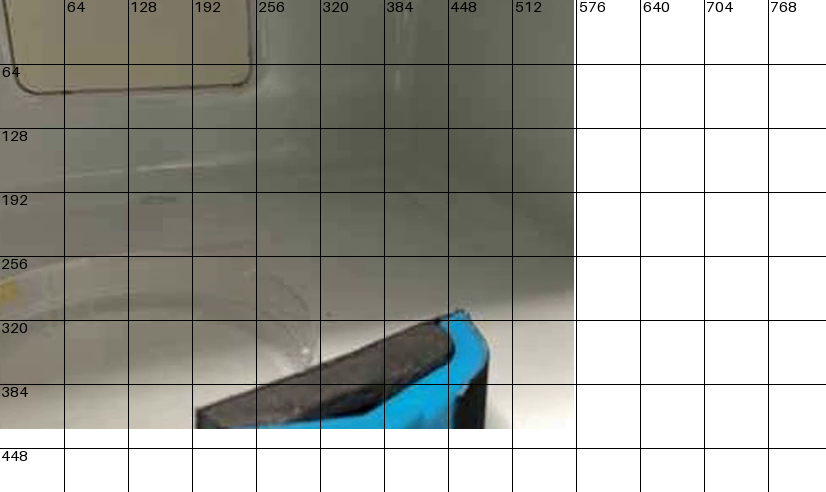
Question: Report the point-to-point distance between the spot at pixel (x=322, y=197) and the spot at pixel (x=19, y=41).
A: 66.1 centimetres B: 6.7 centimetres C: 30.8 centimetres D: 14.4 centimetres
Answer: D

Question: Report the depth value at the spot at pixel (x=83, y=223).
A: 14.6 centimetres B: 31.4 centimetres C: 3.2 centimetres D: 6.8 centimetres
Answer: B

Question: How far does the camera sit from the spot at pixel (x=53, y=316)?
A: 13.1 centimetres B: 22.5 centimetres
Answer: B

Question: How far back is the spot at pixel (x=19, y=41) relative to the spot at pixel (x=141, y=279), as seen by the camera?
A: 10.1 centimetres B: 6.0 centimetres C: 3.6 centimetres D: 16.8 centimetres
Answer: A

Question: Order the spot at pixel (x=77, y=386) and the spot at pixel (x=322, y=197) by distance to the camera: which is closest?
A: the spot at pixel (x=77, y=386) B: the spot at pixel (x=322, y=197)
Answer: A

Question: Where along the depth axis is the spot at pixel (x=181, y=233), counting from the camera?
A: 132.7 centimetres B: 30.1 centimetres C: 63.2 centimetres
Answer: B

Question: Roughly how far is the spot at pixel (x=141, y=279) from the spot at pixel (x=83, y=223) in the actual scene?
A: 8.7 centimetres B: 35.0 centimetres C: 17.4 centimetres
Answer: A

